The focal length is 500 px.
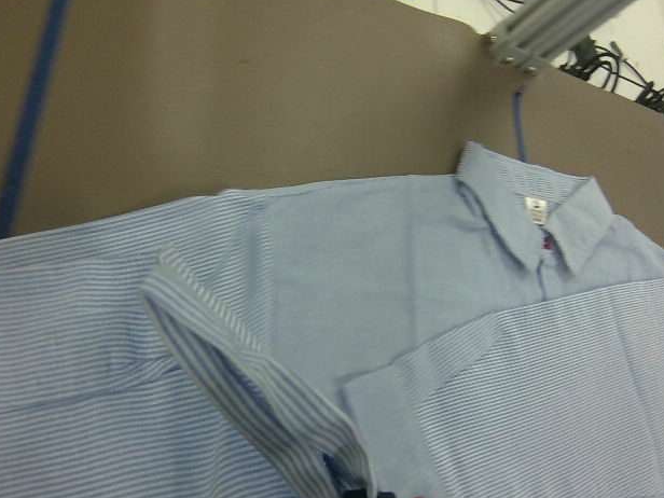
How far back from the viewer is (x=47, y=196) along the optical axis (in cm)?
28.5

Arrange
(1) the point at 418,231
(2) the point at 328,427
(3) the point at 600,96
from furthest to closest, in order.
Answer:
1. (3) the point at 600,96
2. (1) the point at 418,231
3. (2) the point at 328,427

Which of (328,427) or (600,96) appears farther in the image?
(600,96)

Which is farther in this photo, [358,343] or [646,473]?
[646,473]

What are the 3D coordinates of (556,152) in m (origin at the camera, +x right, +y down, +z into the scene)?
(0.232, -0.099, 0.516)

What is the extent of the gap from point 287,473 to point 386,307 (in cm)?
17.8

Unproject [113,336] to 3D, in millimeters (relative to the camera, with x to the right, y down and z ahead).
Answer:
(-119, 48, 274)

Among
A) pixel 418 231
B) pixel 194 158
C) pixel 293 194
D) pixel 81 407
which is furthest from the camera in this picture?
pixel 418 231

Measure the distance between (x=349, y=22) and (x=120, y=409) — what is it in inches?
14.17

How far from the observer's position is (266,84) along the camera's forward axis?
1.252 ft

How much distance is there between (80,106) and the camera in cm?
31.2

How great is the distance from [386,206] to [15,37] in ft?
0.879

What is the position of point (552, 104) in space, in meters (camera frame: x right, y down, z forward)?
(0.239, -0.157, 0.542)

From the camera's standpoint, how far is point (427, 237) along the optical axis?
0.392m

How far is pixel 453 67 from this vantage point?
483 mm

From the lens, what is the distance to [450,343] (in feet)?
1.219

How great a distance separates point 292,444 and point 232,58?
0.956ft

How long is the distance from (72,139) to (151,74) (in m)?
0.073

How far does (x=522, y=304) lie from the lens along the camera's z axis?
1.369 feet

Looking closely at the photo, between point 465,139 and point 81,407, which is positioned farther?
point 465,139

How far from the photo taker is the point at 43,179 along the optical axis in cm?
28.8

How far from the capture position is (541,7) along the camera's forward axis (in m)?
0.420

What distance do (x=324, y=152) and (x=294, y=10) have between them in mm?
134
